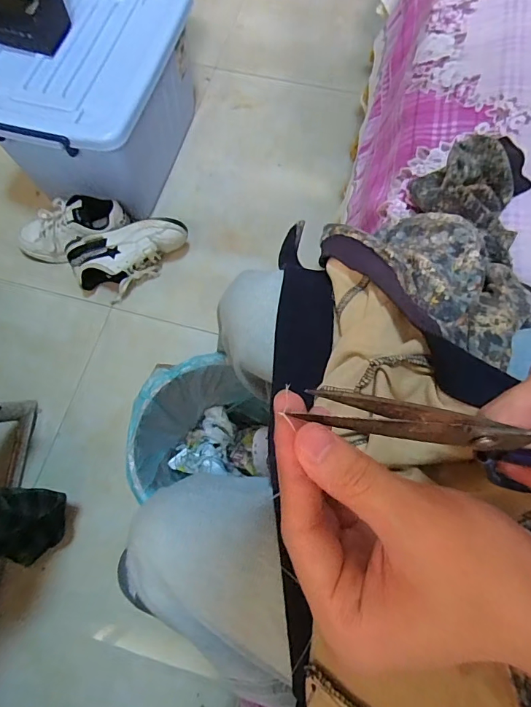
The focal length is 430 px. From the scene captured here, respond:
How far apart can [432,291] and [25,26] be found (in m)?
0.909

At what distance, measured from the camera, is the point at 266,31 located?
51.74 inches

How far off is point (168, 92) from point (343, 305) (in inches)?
36.37

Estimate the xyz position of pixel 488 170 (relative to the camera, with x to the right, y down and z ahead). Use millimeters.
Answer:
(268, -220, 518)

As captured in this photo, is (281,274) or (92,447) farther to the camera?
(92,447)

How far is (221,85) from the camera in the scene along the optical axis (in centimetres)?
119.8

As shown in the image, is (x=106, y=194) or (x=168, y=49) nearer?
(x=168, y=49)

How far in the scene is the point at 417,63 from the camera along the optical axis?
2.210 ft

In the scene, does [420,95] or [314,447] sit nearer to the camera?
[314,447]

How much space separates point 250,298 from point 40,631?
0.771 m

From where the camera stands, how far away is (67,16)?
2.760ft

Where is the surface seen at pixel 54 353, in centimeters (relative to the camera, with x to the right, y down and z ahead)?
(-46.3, -0.1, 94.4)

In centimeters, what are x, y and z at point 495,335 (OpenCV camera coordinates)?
(18.0, -1.4, 33.6)

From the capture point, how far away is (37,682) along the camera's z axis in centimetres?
74.7

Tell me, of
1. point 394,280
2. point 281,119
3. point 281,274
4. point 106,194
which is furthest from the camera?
point 281,119

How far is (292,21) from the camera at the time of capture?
1.318m

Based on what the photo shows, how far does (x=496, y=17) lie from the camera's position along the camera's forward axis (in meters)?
0.661

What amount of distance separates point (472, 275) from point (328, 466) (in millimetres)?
297

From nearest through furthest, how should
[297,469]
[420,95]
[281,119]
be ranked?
1. [297,469]
2. [420,95]
3. [281,119]

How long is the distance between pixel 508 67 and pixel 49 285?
966mm

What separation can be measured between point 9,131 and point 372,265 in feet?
2.542

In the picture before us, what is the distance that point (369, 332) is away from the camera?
1.155 feet

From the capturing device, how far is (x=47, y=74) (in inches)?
32.31
